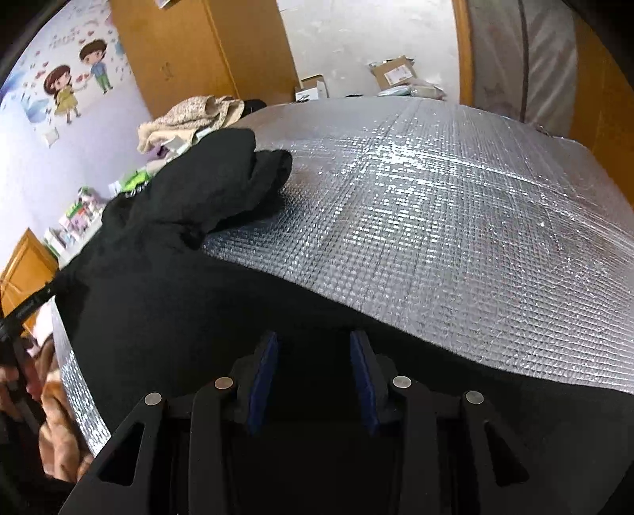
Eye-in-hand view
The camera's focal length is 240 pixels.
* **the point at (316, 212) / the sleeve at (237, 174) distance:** 0.08 meters
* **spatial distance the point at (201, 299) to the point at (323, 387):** 0.10 meters
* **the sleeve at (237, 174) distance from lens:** 0.20 meters
